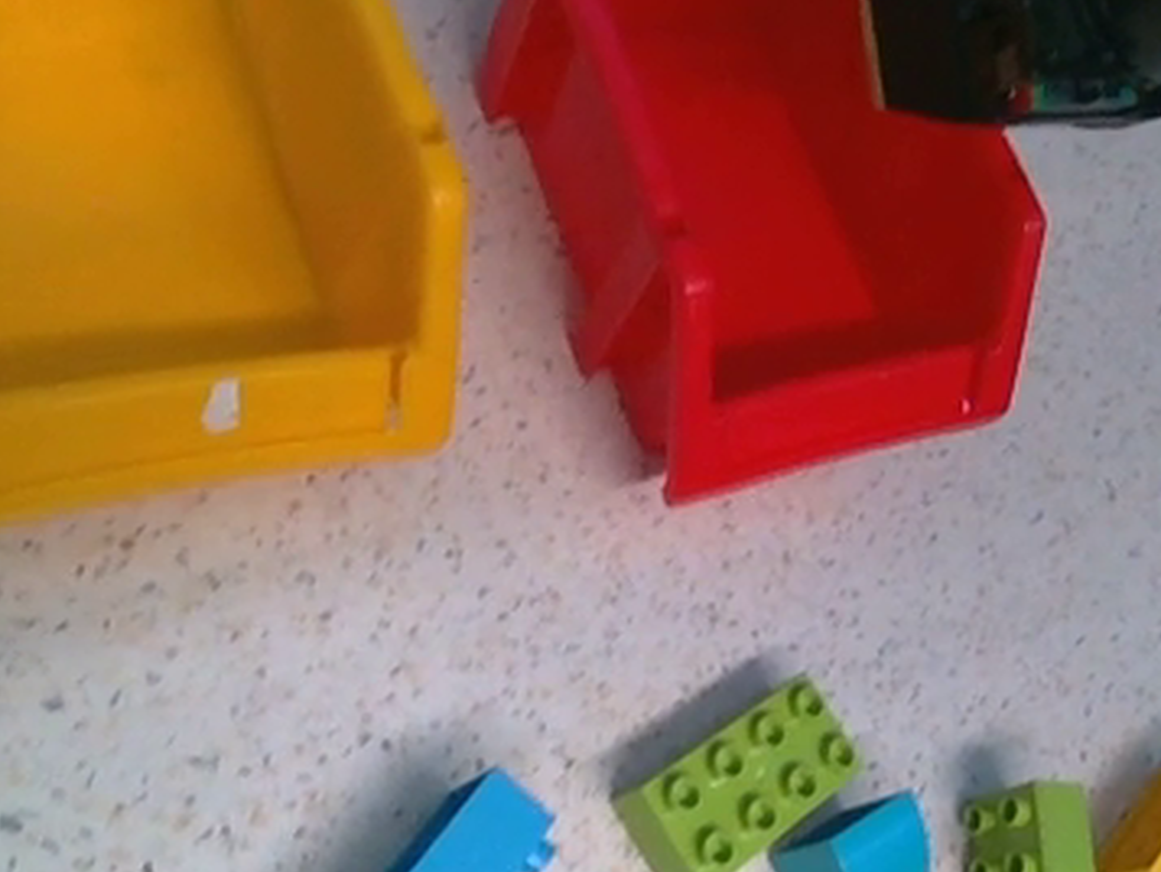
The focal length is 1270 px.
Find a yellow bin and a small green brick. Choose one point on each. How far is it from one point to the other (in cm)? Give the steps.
Yellow bin: at (134, 161), depth ≈ 32.8 cm
Small green brick: at (726, 802), depth ≈ 32.7 cm
Offset in the image plane ≈ 22.7 cm
Depth offset = 32.8 − 32.7 = 0.1 cm
Distance = √(offset in the image plane² + depth offset²) = √(22.7² + 0.1²) = 22.7 cm
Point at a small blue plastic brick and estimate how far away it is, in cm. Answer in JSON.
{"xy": [479, 844], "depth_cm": 28.0}
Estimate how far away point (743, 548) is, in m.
0.383
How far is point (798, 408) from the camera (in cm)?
35.1
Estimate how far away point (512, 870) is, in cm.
28.1
